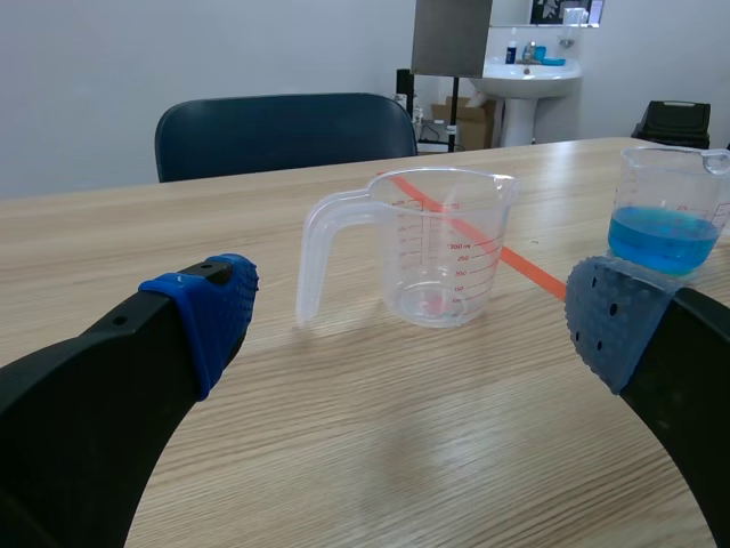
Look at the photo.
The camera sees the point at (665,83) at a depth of 83.0 in.
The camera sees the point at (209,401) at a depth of 9.4 in.
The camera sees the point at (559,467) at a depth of 8.0 in.
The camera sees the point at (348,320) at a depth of 12.1 in.
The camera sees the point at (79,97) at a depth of 61.6 in.
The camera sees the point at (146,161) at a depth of 69.8 in.
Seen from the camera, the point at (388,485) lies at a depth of 7.7 in.
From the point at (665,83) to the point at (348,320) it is 98.1 in.
